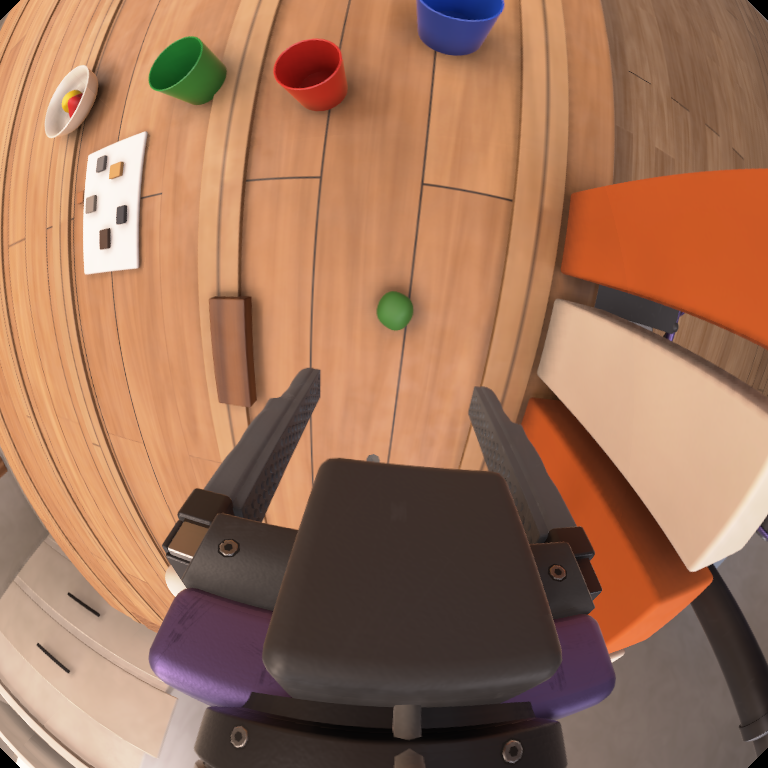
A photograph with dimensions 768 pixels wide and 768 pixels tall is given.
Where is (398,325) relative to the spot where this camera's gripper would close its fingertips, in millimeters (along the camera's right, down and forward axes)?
(8, -64, 157)

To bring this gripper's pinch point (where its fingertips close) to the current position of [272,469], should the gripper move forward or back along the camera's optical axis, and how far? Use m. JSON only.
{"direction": "back", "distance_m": 0.071}

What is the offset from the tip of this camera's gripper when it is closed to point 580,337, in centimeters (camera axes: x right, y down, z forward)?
(18.7, -5.0, 10.3)

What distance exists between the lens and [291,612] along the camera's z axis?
25 mm

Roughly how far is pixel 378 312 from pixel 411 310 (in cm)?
3.4

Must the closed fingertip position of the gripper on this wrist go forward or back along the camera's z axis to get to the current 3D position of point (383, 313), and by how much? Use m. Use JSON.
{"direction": "forward", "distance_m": 0.153}

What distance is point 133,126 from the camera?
0.240 meters

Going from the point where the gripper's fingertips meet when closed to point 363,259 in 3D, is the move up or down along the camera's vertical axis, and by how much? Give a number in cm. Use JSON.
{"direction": "up", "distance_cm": 13.9}

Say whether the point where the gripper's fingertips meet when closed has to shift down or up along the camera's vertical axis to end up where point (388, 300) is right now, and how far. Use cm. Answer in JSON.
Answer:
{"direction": "up", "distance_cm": 8.9}

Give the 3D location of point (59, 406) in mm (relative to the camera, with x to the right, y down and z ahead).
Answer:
(-726, 50, 447)

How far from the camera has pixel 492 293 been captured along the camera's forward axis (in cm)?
33.4

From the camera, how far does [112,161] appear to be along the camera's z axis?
25.4 centimetres

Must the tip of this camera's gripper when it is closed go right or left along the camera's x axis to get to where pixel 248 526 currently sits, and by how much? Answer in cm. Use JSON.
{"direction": "left", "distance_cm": 3.5}

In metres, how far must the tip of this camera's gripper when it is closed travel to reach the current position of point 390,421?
0.244

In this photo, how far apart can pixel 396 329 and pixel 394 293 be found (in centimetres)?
3.8

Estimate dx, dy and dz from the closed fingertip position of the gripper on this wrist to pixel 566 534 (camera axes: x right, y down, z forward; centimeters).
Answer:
(4.4, 3.8, -9.7)

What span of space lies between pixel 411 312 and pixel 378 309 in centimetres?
3.5

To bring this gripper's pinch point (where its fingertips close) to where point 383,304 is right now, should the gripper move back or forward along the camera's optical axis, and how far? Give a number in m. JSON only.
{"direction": "forward", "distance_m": 0.152}

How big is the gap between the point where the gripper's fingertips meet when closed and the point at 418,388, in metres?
0.221

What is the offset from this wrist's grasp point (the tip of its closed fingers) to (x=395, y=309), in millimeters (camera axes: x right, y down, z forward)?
(5, -79, 148)
